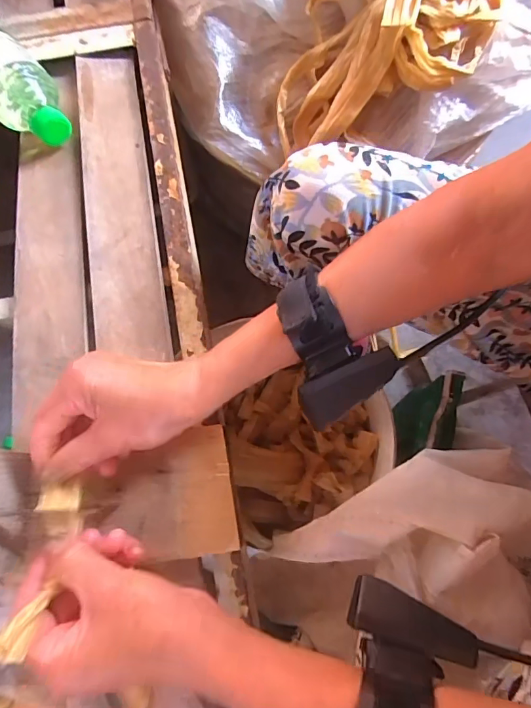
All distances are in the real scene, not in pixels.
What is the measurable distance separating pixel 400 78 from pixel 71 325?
0.42m

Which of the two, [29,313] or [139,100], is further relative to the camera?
[139,100]

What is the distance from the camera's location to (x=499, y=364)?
359 mm

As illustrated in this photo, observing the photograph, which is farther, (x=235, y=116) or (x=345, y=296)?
(x=235, y=116)

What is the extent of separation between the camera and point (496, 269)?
0.26 m

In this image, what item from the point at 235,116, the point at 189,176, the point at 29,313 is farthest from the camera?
the point at 189,176

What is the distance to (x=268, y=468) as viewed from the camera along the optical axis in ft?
1.60

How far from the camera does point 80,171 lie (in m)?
0.42

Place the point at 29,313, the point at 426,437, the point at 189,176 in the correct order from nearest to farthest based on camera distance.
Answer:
the point at 29,313 → the point at 426,437 → the point at 189,176

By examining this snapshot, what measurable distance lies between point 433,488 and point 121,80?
0.49 m

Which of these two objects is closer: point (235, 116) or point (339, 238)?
point (339, 238)

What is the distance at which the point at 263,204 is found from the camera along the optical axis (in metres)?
0.35

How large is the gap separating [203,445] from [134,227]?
0.21m

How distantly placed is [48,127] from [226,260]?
0.41 m

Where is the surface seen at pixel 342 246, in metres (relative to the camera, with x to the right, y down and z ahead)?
(0.055, -0.076, 0.298)

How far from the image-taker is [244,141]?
1.660 feet

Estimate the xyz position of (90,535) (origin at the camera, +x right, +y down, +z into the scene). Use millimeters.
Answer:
(-108, 113, 295)

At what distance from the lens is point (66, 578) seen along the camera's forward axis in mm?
264

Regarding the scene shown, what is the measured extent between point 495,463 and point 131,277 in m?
0.35

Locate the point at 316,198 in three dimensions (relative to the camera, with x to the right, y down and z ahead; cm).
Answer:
(3.6, -10.7, 28.7)

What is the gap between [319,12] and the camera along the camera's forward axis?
1.555ft

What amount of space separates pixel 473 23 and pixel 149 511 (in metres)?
0.55

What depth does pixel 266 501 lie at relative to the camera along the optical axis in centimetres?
53.5
